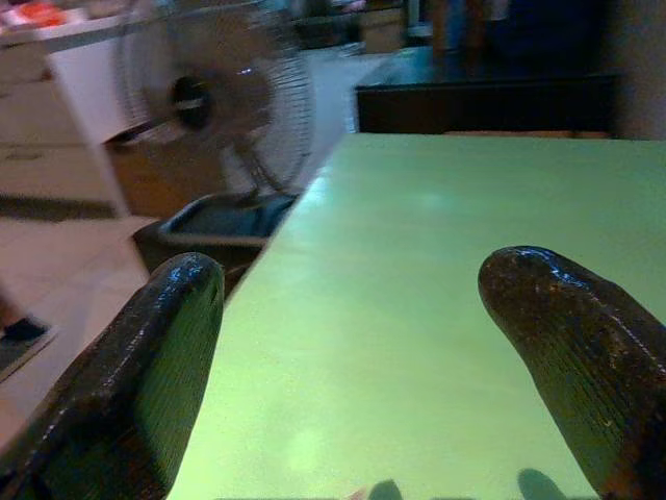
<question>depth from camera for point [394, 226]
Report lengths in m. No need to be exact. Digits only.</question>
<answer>0.41</answer>
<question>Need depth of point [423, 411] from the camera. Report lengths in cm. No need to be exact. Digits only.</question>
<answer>24</answer>
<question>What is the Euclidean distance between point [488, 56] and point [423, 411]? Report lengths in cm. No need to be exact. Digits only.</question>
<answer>95</answer>
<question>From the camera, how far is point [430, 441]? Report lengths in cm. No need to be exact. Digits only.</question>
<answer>23</answer>
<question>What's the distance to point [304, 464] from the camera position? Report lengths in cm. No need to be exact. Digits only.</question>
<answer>23</answer>
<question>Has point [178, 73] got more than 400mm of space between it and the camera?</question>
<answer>Yes</answer>
